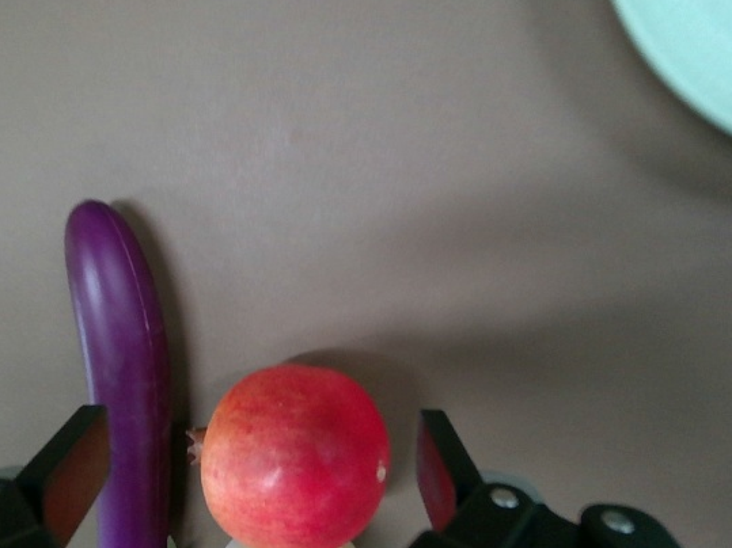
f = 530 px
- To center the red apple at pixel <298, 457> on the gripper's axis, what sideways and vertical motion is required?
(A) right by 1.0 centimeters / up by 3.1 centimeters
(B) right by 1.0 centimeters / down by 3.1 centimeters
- B
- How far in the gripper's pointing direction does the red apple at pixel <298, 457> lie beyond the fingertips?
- 3.2 centimeters
